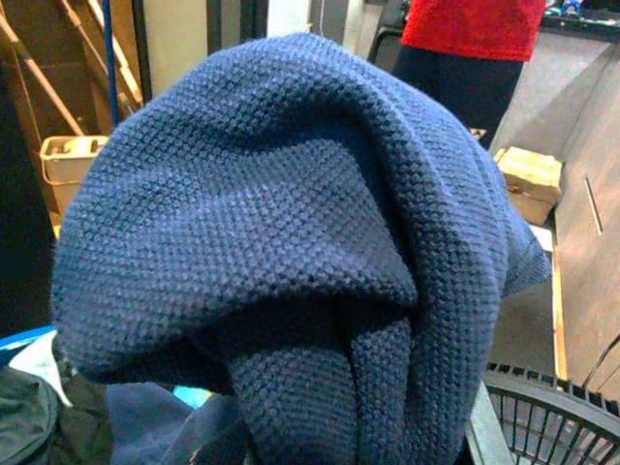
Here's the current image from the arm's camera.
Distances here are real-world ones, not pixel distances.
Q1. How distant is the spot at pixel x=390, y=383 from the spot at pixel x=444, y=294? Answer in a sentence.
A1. The spot at pixel x=444, y=294 and the spot at pixel x=390, y=383 are 1.6 cm apart.

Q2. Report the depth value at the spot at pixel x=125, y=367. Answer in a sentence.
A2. From the lens, the spot at pixel x=125, y=367 is about 6.1 cm away.

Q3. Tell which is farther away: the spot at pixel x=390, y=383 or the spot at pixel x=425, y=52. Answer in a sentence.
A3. Between the spot at pixel x=390, y=383 and the spot at pixel x=425, y=52, the more distant from the lens is the spot at pixel x=425, y=52.

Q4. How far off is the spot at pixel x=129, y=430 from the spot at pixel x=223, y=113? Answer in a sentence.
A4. In the real scene, the spot at pixel x=223, y=113 and the spot at pixel x=129, y=430 are separated by 31.2 cm, point to point.

